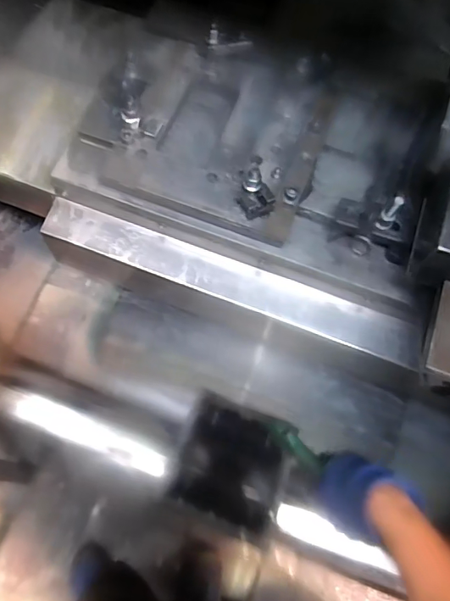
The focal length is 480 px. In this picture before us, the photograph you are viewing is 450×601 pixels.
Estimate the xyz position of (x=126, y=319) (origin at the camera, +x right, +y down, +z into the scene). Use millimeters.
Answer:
(-217, 41, 1050)

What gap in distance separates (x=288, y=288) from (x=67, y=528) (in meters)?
0.897

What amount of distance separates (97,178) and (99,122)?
136 mm

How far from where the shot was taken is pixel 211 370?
100.1cm

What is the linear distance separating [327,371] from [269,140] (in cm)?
44.3

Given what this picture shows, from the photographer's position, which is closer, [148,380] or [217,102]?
[217,102]

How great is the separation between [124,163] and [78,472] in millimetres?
856

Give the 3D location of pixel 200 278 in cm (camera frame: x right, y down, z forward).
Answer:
(-4.4, -3.9, 85.2)

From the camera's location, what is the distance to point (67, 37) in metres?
0.974

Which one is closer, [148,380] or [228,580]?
[148,380]

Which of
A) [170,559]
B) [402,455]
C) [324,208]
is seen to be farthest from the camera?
[170,559]

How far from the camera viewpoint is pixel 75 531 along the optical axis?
123.2 centimetres

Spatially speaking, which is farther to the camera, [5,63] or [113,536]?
[113,536]

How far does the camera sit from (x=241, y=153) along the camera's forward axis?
0.836 meters

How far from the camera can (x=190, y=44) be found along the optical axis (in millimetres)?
921

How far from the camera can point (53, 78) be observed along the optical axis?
0.943 metres

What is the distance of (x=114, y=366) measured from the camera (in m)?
1.052

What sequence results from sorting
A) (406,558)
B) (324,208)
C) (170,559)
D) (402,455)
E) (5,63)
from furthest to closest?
(170,559)
(402,455)
(5,63)
(324,208)
(406,558)

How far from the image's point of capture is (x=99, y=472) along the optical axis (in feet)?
4.131

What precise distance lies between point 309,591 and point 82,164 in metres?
1.103

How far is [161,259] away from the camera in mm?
857

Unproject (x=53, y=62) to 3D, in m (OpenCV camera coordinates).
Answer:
(-0.342, -0.475, 0.950)

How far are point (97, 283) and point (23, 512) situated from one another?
63.1cm
